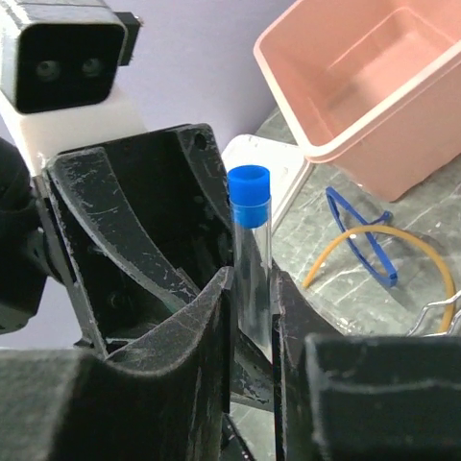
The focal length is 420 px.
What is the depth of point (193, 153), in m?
0.188
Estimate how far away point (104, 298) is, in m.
0.170
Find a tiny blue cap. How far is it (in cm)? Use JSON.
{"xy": [249, 177], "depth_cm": 12.4}
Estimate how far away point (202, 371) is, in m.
0.072
